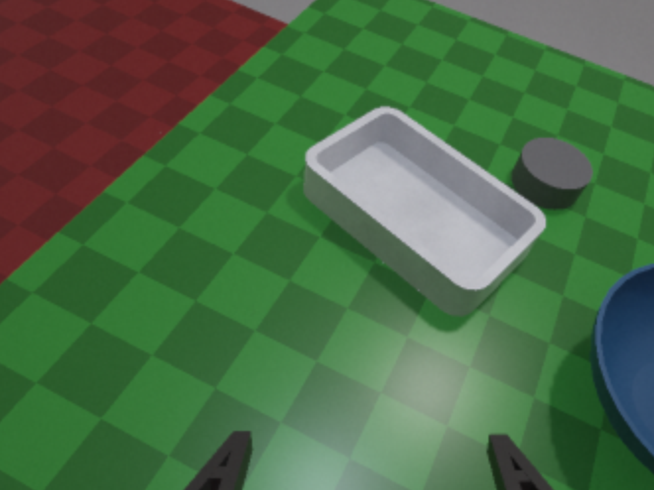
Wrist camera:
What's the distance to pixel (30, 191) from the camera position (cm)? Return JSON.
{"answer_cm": 38.2}
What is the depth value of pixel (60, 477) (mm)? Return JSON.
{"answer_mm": 273}
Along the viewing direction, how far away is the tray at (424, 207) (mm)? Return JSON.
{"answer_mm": 401}
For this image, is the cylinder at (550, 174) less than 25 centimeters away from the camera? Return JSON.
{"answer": false}
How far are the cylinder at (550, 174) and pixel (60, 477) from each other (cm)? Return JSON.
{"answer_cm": 37.0}
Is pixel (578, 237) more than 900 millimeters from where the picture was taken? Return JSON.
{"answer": false}
